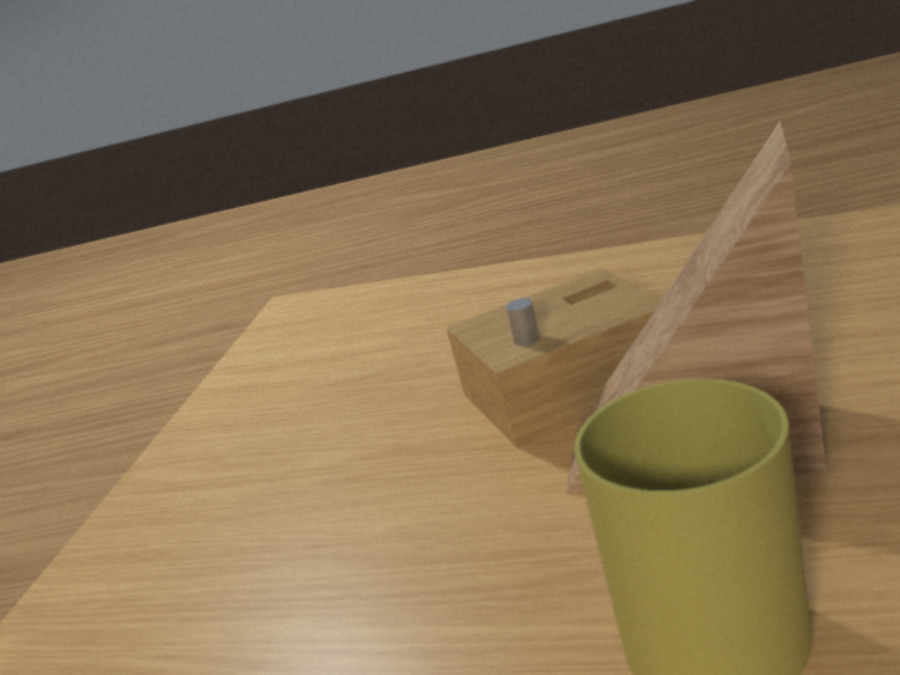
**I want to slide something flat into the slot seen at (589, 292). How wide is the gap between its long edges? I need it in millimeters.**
12

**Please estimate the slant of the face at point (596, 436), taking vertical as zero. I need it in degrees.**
1

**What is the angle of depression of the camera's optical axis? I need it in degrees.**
24

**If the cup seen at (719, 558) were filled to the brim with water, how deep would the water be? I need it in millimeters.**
81

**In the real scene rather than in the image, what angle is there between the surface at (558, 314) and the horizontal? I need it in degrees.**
0

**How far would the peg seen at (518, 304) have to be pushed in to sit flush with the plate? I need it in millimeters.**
19

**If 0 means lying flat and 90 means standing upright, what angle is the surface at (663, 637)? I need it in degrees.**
89

